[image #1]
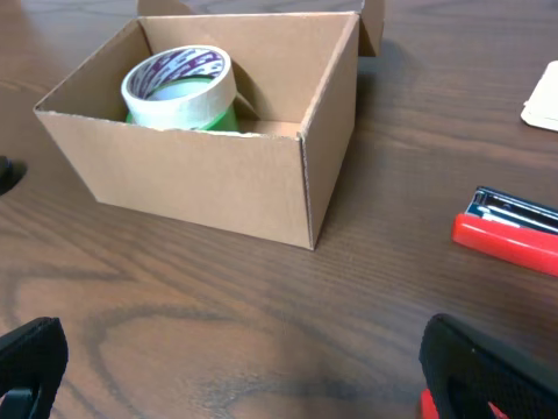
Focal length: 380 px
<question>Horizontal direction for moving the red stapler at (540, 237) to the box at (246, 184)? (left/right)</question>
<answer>Left</answer>
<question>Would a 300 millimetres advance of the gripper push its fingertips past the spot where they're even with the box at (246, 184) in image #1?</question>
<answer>Yes</answer>
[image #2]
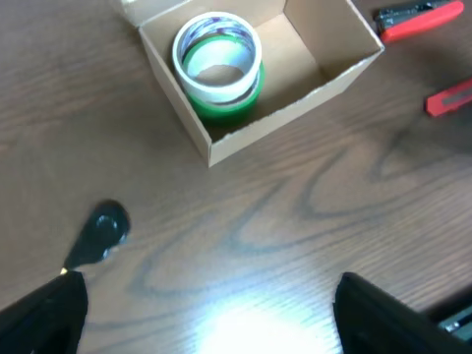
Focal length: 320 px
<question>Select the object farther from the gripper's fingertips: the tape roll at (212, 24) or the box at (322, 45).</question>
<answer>The box</answer>
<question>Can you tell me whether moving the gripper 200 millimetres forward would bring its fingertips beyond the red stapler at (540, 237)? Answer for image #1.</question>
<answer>Yes</answer>
